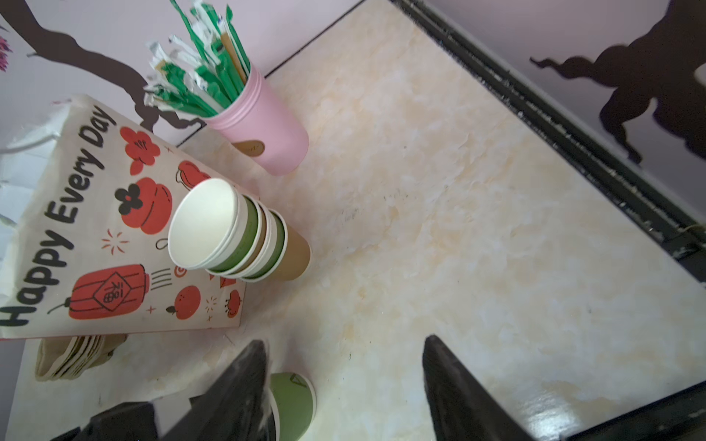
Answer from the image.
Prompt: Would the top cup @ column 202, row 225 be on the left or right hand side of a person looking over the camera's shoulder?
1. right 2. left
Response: 2.

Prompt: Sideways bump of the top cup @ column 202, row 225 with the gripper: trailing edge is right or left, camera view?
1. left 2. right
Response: 2.

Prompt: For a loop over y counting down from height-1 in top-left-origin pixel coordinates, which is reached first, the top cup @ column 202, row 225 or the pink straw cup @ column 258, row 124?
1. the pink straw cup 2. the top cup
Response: 2.

